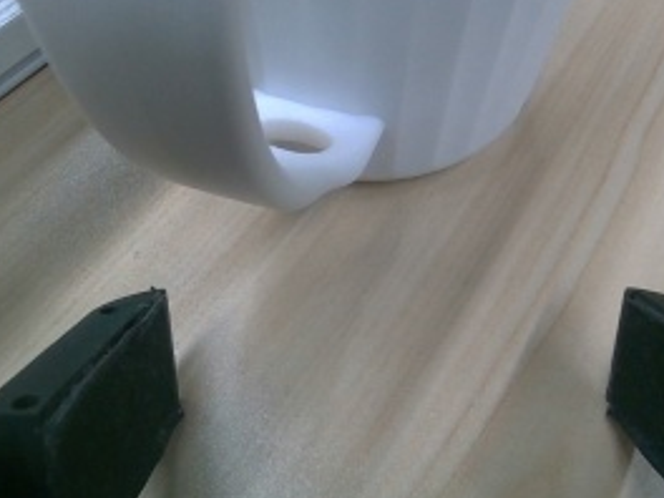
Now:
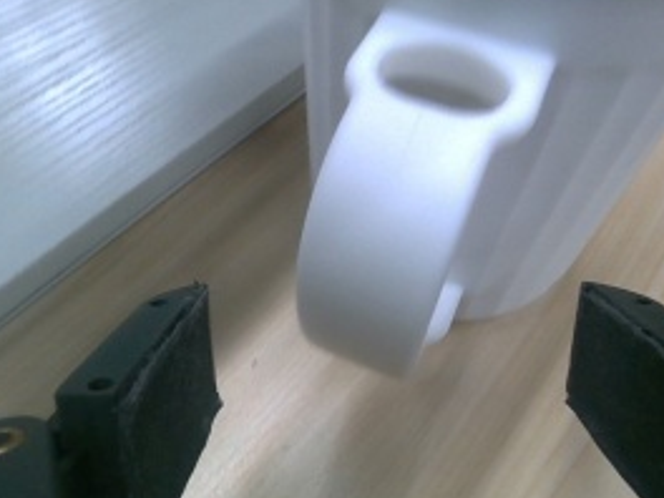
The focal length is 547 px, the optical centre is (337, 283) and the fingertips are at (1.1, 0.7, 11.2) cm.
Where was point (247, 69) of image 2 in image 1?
out of view
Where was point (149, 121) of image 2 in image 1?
out of view
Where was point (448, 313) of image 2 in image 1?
[357, 153]
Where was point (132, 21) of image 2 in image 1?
out of view
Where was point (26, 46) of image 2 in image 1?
out of view
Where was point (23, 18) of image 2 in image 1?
out of view
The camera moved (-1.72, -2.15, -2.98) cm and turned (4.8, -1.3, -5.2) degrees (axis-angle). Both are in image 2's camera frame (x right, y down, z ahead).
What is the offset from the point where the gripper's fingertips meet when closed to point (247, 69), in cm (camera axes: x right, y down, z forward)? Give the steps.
Match in image 1: out of view, so can't triangulate
Depth by eye ≈ 19.0 cm
Right of the camera = (x - centre x) × depth / focal length = (247 - 337) × 19.0 / 547 = -3.1 cm
Down from the camera = (y - centre y) × depth / focal length = (69 - 283) × 19.0 / 547 = -7.4 cm
Offset = (right, down, depth) - fingertips = (-3.1, -7.4, 19.0) - (1.1, 0.7, 11.2) = (-4.2, -8.1, 7.8) cm
Between the fingers? no
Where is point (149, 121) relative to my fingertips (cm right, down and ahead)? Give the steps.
Match in image 1: out of view, so can't triangulate
Depth by eye ≈ 17.4 cm
Right of the camera = (x - centre x) × depth / focal length = (149 - 337) × 17.4 / 547 = -6.0 cm
Down from the camera = (y - centre y) × depth / focal length = (121 - 283) × 17.4 / 547 = -5.2 cm
Offset = (right, down, depth) - fingertips = (-6.0, -5.2, 17.4) - (1.1, 0.7, 11.2) = (-7.1, -5.9, 6.2) cm
Between the fingers? no
